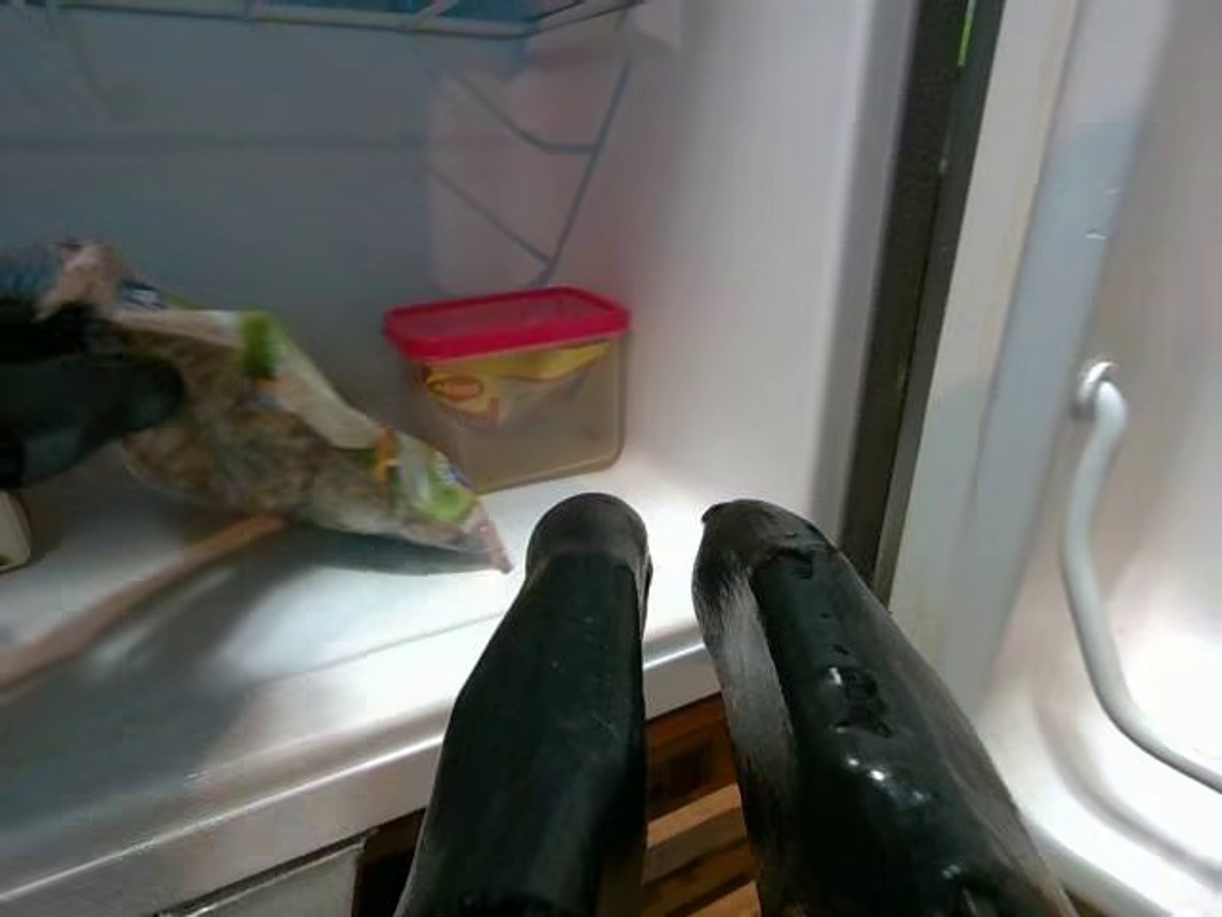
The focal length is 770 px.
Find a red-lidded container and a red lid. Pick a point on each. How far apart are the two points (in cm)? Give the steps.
Red-lidded container: at (516, 381), depth ≈ 33.0 cm
Red lid: at (554, 316), depth ≈ 33.5 cm
Difference in the image plane ≈ 3.3 cm
Depth difference = 33.5 − 33.0 = 0.5 cm
Straight-line distance = √(difference in the image plane² + depth difference²) = √(3.3² + 0.5²) = 3.3 cm
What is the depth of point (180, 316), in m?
0.207
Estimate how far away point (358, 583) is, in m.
0.252
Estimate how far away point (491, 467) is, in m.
0.336
